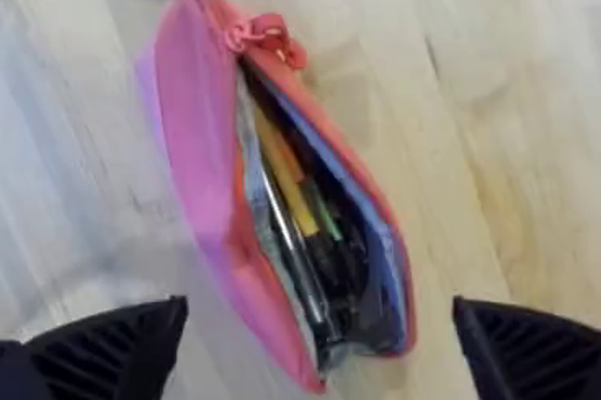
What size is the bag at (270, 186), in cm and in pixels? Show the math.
Actual size: about 22.2 cm
Edge pixels: (171, 6), (363, 354)
Size in the image = sqrt((363 - 171)^2 + (354 - 6)^2) = 397 px
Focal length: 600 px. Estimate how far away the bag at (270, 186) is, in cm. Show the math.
Distance from the camera = focal length * actual size / size in the image = 600 * 22.2 / 397 = 33.6 cm
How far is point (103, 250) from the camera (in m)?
0.360
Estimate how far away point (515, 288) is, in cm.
42.0
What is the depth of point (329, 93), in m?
0.378
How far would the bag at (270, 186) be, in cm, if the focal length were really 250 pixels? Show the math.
Distance from the camera = focal length * actual size / size in the image = 250 * 22.2 / 397 = 14.0 cm
